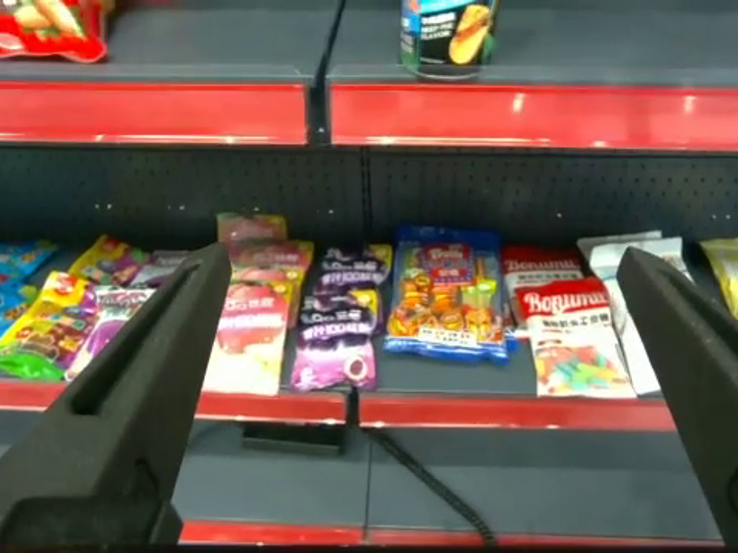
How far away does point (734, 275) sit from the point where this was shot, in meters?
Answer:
0.738 m.
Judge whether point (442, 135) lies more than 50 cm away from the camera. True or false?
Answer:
False.
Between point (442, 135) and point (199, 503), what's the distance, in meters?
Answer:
0.863 m.
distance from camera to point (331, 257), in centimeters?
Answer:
79.6 cm.
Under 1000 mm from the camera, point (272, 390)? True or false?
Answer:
True.
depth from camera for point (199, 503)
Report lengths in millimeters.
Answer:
939 mm.
